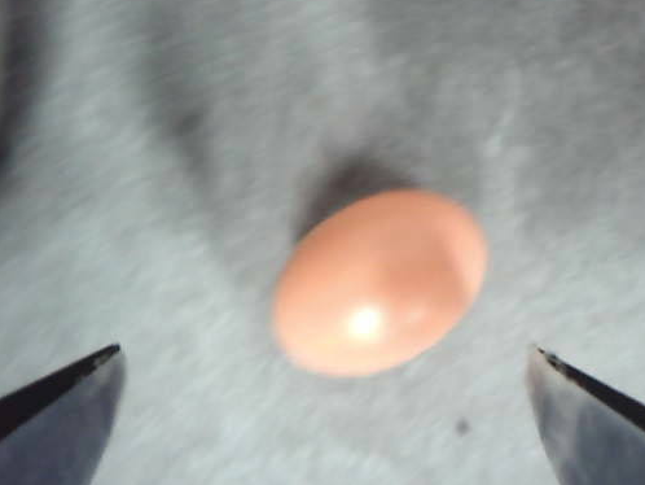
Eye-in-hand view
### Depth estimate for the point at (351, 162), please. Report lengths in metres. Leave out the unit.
0.169

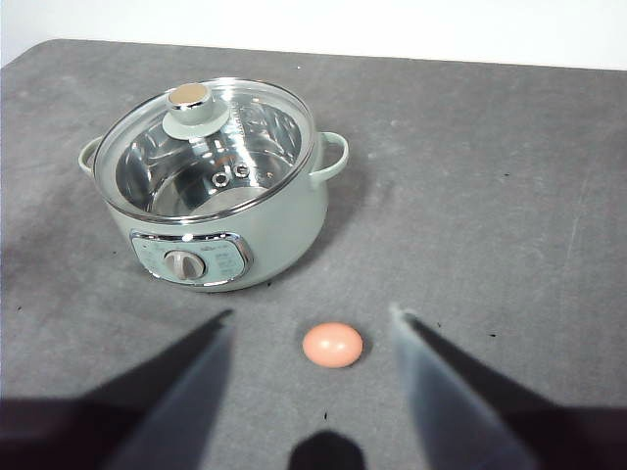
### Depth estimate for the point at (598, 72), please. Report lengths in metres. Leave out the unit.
0.712

